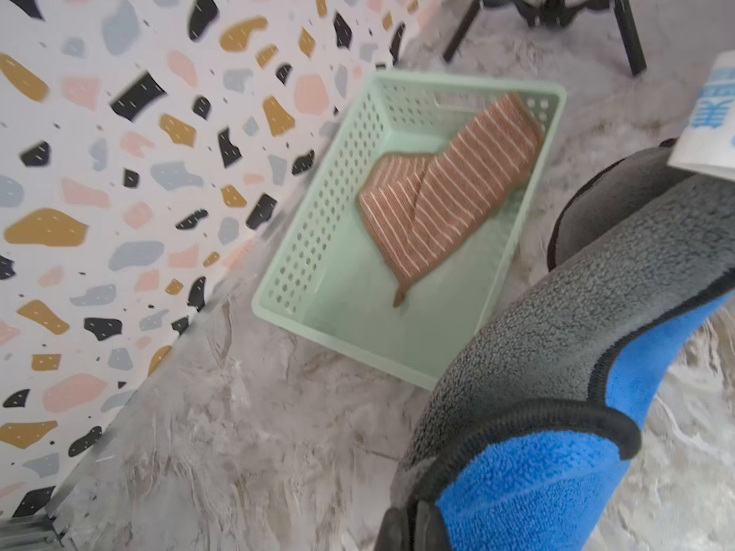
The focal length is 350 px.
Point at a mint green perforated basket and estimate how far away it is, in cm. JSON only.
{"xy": [328, 288], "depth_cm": 45.9}
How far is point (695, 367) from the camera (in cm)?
34.1
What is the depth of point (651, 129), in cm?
42.5
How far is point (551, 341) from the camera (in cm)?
11.5
